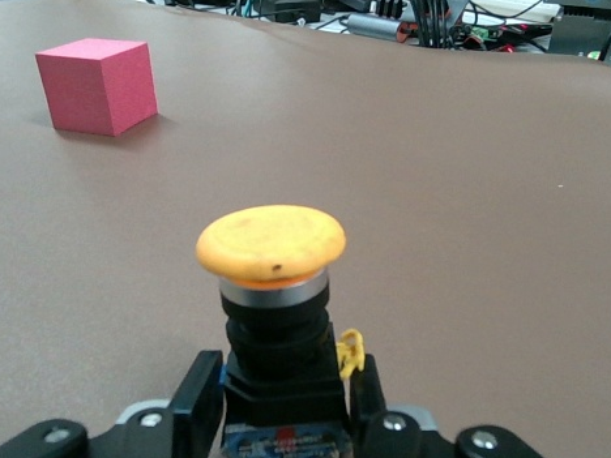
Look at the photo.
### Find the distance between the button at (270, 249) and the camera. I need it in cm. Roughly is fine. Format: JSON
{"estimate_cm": 12}

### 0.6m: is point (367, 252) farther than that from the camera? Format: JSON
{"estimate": false}

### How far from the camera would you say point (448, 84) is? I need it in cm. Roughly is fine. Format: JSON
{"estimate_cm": 50}

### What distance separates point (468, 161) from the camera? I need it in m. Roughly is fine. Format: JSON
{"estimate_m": 0.35}

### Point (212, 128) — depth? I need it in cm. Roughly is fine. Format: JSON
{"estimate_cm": 40}

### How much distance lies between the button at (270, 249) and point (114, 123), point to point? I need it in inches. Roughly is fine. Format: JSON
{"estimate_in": 12}

